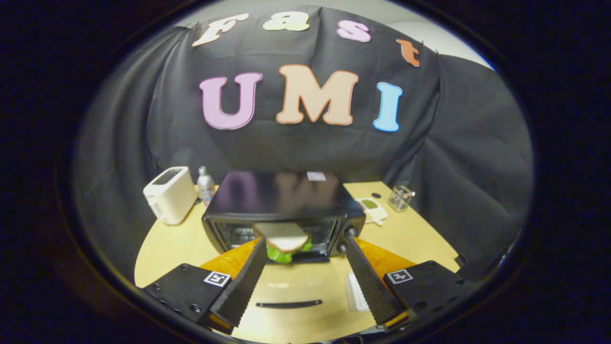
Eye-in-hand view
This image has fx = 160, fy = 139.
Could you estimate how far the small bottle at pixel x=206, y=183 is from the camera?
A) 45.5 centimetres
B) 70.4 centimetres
A
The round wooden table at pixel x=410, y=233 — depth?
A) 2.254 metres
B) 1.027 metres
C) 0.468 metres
C
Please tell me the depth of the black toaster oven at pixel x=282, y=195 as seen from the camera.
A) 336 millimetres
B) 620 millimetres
A
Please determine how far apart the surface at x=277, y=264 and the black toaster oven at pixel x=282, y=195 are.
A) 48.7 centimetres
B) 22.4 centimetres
B
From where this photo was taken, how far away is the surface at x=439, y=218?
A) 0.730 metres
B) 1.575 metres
A
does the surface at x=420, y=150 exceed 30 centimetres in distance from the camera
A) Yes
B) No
A
